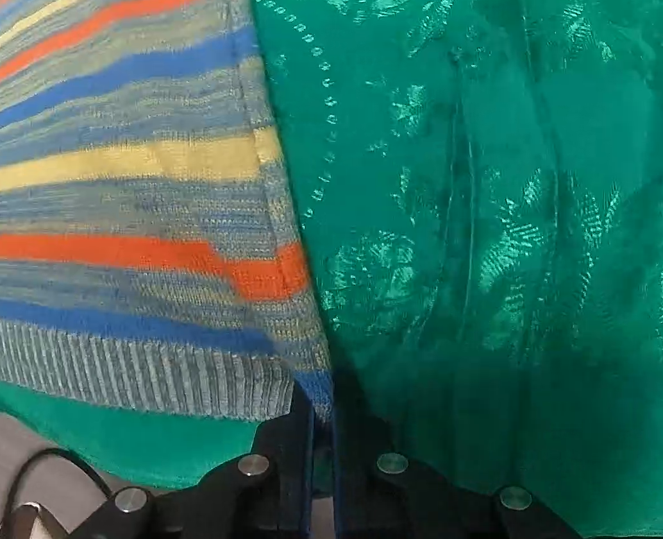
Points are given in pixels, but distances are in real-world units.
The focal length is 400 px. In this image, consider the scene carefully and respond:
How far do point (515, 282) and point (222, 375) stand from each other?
0.255 ft

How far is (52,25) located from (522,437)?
21.5 centimetres

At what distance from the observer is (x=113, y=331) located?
10.3cm

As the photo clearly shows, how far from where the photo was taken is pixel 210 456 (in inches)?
3.97

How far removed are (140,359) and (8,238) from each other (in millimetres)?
71

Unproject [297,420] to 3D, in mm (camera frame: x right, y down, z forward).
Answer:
(-8, 35, 88)

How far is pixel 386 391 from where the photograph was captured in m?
0.09

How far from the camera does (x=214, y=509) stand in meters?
0.06

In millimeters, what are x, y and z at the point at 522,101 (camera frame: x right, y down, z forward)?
(47, -41, 82)

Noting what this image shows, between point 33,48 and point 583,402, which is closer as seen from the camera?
point 583,402

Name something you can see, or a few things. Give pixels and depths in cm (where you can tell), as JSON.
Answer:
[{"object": "green cloth", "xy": [571, 164], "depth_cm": 8.0}, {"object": "dark cable", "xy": [83, 466]}]

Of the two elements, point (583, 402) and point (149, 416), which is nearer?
point (583, 402)

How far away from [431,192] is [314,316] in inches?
1.57

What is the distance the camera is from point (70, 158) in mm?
101

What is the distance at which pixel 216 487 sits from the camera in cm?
6.6

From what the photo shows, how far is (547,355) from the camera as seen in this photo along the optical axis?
0.09 m

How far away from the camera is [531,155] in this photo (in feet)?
0.27
